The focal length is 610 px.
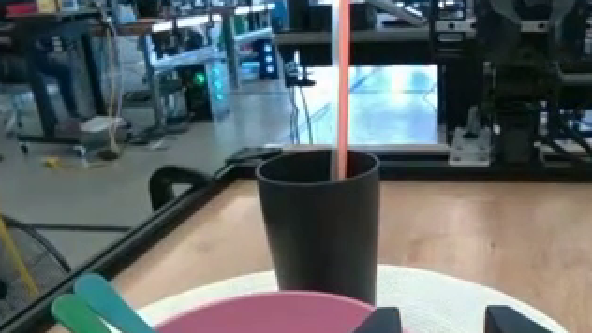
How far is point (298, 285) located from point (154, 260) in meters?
0.271

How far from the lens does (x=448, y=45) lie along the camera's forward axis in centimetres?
109.8

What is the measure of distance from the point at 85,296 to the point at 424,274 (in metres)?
0.295

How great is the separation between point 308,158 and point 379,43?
0.875m

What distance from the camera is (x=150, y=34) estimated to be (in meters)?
5.198

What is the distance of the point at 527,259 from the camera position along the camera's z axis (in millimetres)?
527

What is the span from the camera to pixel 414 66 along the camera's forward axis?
4.056 feet

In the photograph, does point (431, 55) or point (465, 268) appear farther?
point (431, 55)

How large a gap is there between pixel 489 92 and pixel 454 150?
121mm

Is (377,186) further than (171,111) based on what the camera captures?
No

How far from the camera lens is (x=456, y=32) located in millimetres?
1077

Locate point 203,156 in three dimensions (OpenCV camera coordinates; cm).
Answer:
(-64.7, -6.4, 453.8)

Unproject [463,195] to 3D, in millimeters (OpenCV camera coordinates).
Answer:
(200, 34, 705)

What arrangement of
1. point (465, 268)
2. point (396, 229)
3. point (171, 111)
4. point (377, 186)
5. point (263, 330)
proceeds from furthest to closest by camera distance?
point (171, 111), point (396, 229), point (465, 268), point (377, 186), point (263, 330)

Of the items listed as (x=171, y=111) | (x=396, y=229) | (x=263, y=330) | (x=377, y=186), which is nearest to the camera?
(x=263, y=330)

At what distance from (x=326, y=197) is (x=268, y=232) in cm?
5.3

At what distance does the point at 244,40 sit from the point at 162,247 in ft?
17.129

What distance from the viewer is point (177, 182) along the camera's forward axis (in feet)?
2.607

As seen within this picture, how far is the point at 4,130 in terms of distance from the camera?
5.682 meters

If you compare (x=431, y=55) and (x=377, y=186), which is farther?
(x=431, y=55)

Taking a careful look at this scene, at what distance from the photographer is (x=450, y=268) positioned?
0.527 meters

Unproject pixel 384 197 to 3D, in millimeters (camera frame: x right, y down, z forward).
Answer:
(108, 37, 724)

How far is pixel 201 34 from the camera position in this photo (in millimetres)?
5634
